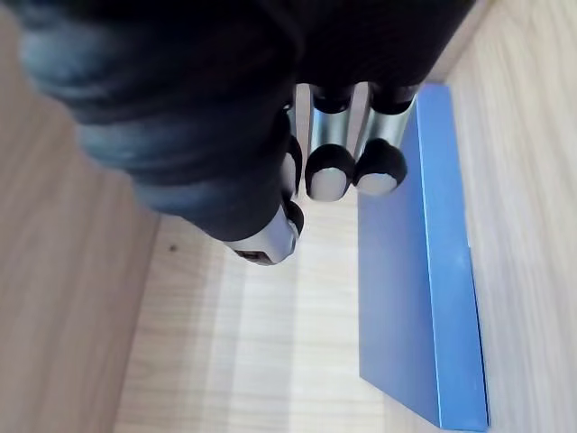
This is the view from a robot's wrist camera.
Query: How much distance separates the camera from the point at x=140, y=209 in m? Round it. Digits only.
Result: 0.39
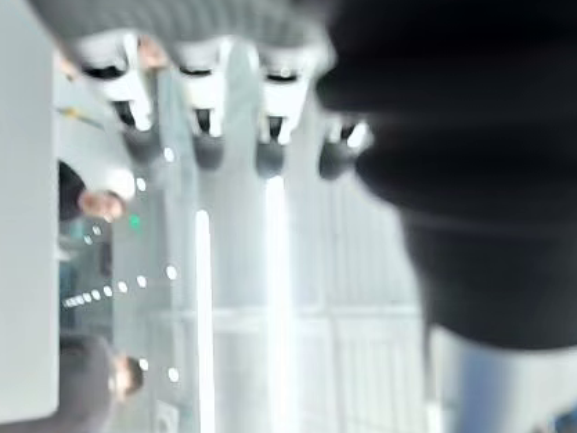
Query: How much distance separates the camera from the point at x=79, y=13 in m? Round it. Digits only.
Result: 0.08
